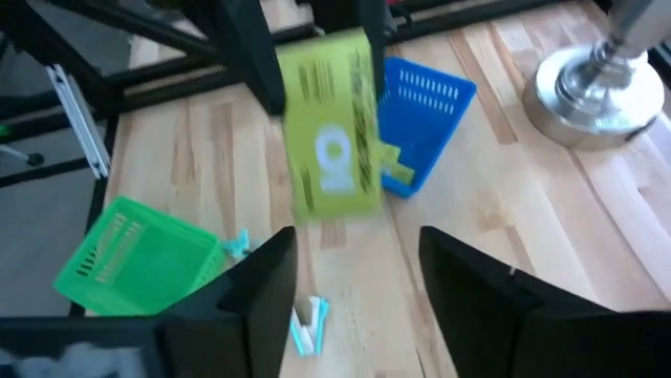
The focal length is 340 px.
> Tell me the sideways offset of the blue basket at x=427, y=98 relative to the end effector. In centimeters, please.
Right: 10.5 centimetres.
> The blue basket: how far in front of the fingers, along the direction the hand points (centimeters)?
34.2 centimetres.
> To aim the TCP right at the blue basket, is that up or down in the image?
Up.
